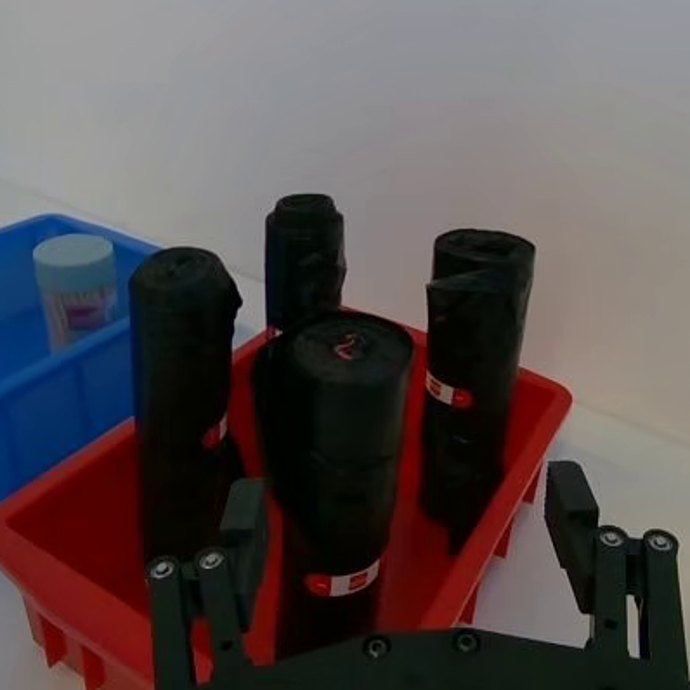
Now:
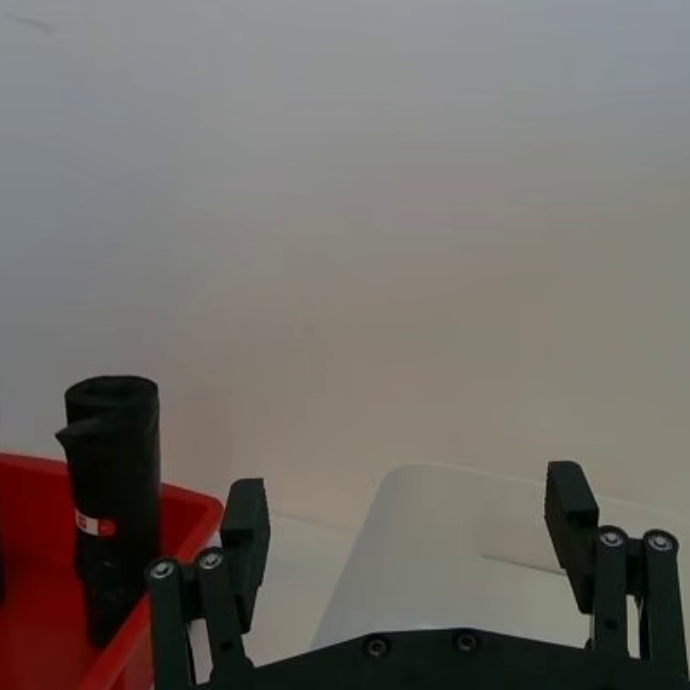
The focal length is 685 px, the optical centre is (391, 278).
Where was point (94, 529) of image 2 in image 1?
[448, 398]
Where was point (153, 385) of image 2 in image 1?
[529, 246]
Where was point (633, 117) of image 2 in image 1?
out of view
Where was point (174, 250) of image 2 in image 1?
[525, 100]
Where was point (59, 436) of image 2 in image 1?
[431, 288]
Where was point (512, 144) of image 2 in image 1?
out of view
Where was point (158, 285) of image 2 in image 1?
[501, 141]
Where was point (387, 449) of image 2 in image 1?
out of view
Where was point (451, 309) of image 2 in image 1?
out of view
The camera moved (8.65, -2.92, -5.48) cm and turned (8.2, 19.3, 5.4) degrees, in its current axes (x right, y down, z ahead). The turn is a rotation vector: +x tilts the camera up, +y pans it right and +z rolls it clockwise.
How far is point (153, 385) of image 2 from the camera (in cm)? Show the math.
In image 1: (529, 246)
Lens distortion: small
Without the rotation = (529, 246) rotated by (-8.2, -19.3, -5.4) degrees = (297, 343)
Shift in x = 297 - 153 = 144 px
Pixels from centre = 297 - 391 = -94 px
Depth = (focal length × move right - pixels from centre × move ahead) / shift = (685 × 8.65 - (-94) × (-5.48)) / 144 = (5925.25 - 515.12) / 144 = 5410.13 / 144 = 37.6 cm
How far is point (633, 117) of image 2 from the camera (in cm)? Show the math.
In image 1: out of view, so can't triangulate
Depth ≈ 41.3 cm
